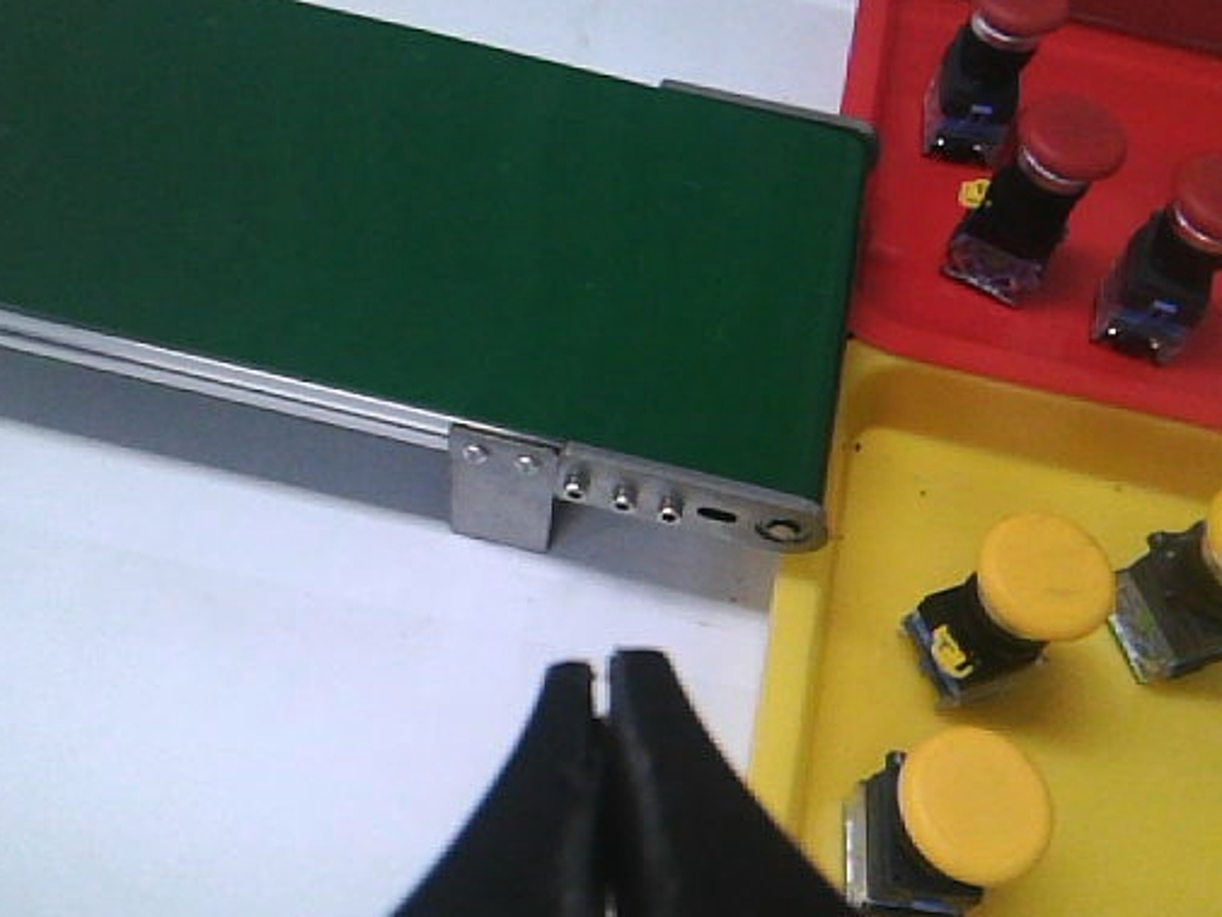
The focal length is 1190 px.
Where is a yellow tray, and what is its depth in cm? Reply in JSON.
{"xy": [1203, 889], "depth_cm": 36.1}
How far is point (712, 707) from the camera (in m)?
0.379
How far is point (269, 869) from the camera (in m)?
0.340
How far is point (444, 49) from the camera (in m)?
0.417
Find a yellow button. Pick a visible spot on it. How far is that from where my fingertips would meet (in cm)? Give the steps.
Where the fingertips would meet: pixel (628, 751), depth ≈ 11.7 cm
Yellow button: pixel (973, 797), depth ≈ 29.4 cm
Ahead = object depth - fingertip depth = 29.4 - 11.7 = 17.7 cm
Right of the fingertips ≈ 8.9 cm
Down from the fingertips ≈ 5.9 cm
Straight-line distance = sqrt(ahead^2 + right^2 + down^2) = sqrt(17.7^2 + 8.9^2 + 5.9^2) = 20.7 cm
